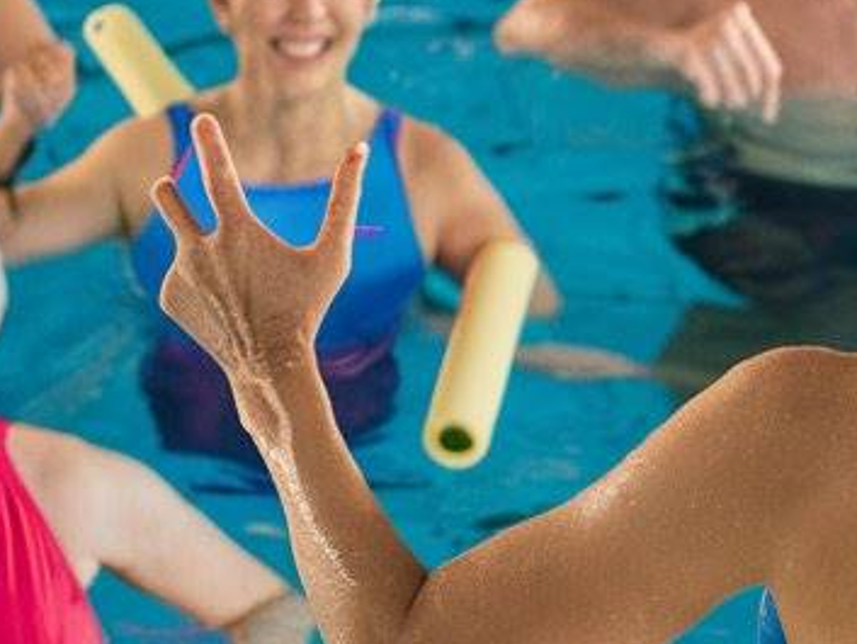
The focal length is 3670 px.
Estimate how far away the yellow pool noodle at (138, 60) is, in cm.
516.4
